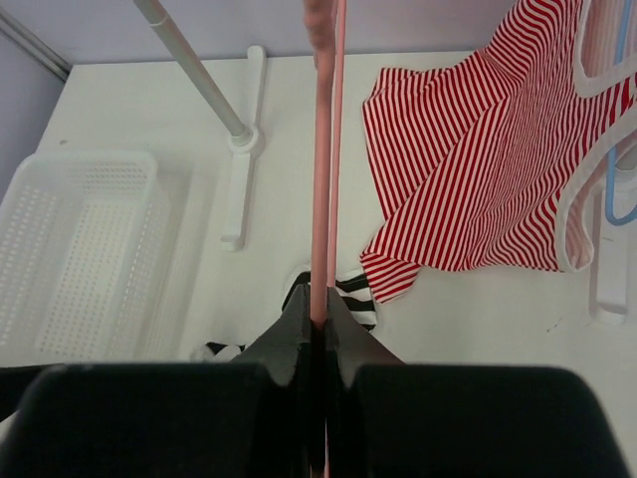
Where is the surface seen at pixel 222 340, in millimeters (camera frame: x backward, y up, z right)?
(-548, -136, -141)

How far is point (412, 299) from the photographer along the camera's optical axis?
50.3 cm

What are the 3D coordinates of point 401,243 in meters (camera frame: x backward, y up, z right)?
(-0.514, 0.000, 0.104)

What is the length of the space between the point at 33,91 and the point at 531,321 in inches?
39.53

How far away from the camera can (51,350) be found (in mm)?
608

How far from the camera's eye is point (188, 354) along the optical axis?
554 mm

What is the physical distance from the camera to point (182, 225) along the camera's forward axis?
2.055 ft

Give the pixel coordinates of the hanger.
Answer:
[320,149]

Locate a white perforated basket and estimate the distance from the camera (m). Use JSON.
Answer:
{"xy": [80, 249], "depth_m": 0.657}

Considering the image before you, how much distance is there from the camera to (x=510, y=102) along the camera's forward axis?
20.20 inches

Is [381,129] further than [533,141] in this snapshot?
Yes

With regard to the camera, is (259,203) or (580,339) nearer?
(580,339)

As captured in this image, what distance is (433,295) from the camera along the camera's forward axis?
49.9 centimetres

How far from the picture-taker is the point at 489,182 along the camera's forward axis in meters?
0.486

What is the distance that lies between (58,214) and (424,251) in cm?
60.5

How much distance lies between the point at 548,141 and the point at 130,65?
0.786 meters

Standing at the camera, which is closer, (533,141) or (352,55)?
(533,141)

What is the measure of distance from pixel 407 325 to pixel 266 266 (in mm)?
215

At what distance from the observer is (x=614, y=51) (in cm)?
23.6
